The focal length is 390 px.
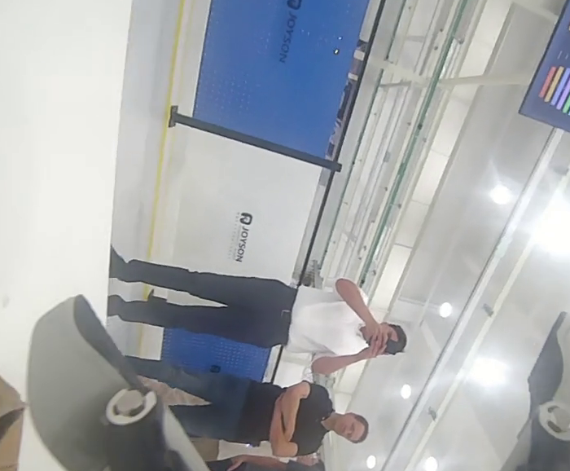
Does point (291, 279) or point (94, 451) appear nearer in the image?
point (94, 451)

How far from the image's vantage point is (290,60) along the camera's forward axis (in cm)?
278.1

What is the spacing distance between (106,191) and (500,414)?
529.6 cm

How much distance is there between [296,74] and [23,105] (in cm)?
271.4

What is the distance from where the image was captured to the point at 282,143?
2920 millimetres

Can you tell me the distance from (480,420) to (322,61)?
15.030 feet

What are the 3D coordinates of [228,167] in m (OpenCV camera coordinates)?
(-0.395, -0.479, 3.023)

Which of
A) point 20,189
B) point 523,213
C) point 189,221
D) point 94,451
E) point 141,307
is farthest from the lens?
point 523,213

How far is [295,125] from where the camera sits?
2.880m

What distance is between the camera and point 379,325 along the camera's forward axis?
200.9cm

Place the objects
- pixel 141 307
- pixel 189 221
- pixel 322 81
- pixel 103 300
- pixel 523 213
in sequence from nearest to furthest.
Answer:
pixel 103 300
pixel 141 307
pixel 322 81
pixel 189 221
pixel 523 213

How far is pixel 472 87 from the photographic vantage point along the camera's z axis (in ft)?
14.760

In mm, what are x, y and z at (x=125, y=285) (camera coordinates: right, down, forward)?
(-1012, 328, 2673)

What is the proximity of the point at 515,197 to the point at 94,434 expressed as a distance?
4638 mm

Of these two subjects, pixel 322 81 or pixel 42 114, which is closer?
pixel 42 114

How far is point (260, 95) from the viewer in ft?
9.382

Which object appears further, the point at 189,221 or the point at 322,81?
the point at 189,221

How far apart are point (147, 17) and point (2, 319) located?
2.294 meters

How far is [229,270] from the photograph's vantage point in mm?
3252

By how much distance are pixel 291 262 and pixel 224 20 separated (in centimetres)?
168.8

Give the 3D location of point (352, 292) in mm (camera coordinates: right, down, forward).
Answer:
(353, 300, 2040)

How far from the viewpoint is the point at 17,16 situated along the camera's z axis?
0.836 ft

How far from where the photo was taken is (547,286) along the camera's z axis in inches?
150.73
